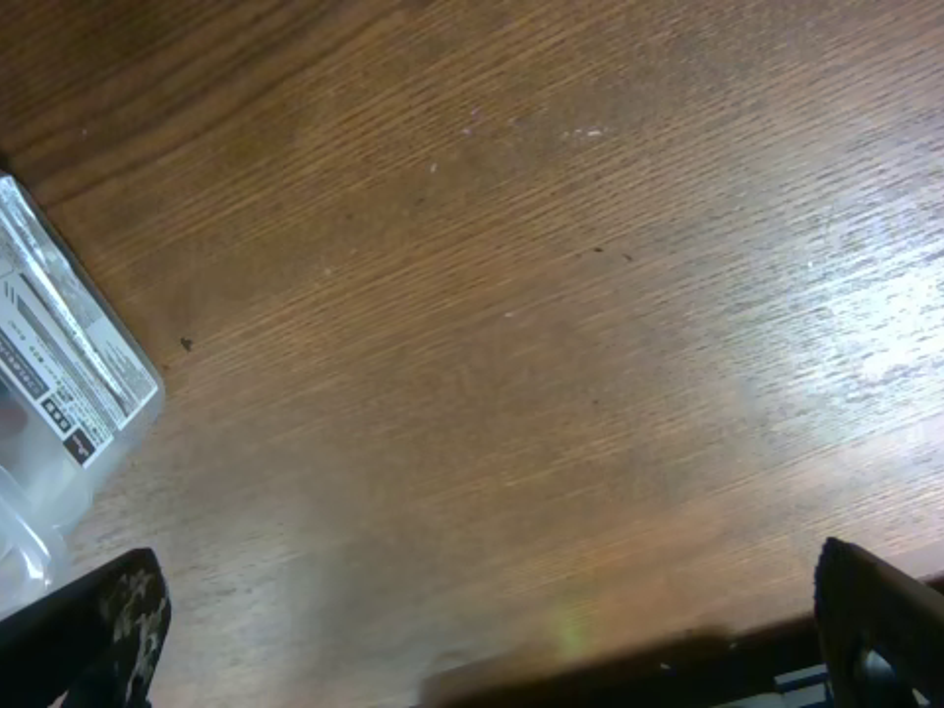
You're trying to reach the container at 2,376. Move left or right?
Left, I think.
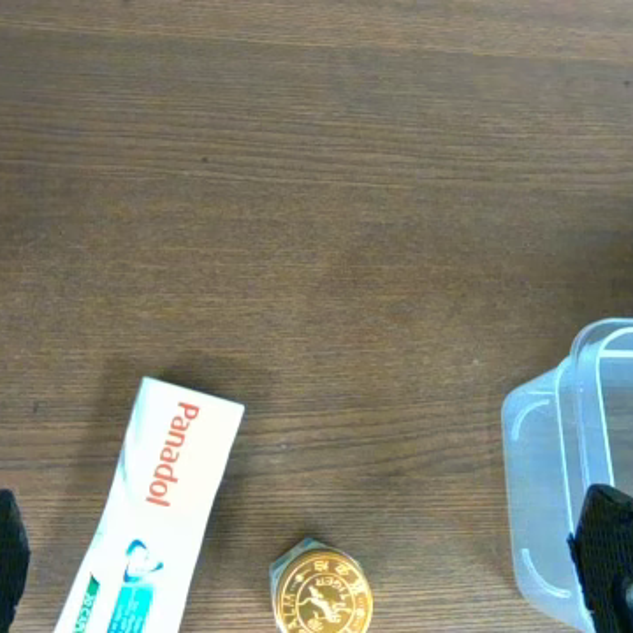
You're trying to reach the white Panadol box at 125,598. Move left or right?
Left, I think.
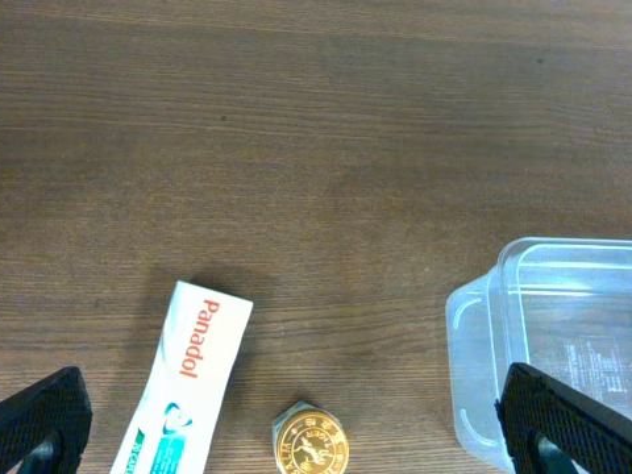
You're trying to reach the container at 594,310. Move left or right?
Right, I think.
